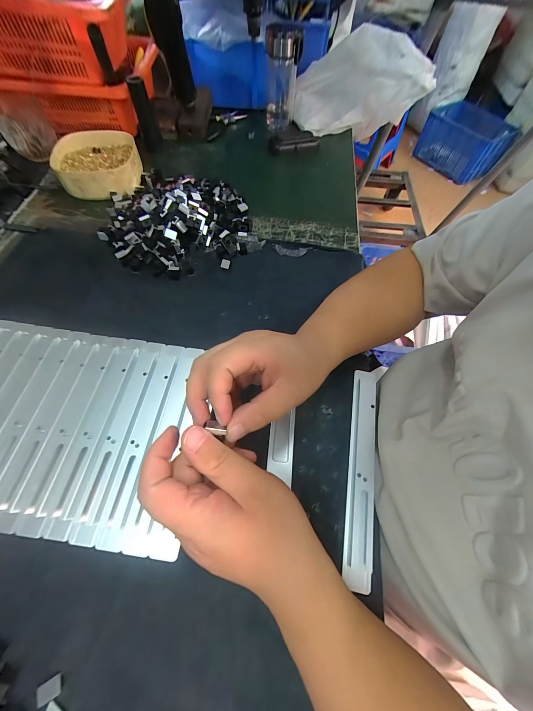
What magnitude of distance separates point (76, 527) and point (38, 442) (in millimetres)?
95

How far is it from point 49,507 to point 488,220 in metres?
0.520

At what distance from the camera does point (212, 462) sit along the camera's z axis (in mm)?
182

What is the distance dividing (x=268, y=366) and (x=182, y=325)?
0.199 m

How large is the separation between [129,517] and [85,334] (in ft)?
0.770

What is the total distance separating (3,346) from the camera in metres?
0.329

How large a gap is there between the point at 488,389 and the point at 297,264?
1.011 ft

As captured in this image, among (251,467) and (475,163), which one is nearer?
(251,467)

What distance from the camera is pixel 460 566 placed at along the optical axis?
0.207 metres

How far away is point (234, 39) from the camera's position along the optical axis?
54.9cm

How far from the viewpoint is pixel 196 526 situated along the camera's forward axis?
159mm

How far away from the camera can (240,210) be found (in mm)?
476

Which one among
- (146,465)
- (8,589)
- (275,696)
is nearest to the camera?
(146,465)

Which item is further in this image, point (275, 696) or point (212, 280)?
point (212, 280)

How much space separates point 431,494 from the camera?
0.754ft

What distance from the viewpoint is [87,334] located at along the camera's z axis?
0.355 meters

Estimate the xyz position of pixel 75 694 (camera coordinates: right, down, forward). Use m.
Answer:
(-0.148, 0.263, 0.207)

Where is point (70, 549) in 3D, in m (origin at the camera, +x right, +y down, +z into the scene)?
(-0.181, 0.179, 0.246)

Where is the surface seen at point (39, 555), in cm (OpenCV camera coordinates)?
(-20.8, 18.3, 24.5)

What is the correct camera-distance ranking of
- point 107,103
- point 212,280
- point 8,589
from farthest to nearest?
1. point 107,103
2. point 212,280
3. point 8,589

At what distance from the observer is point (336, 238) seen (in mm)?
469

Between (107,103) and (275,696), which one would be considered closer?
(275,696)

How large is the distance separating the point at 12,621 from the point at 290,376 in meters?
0.312
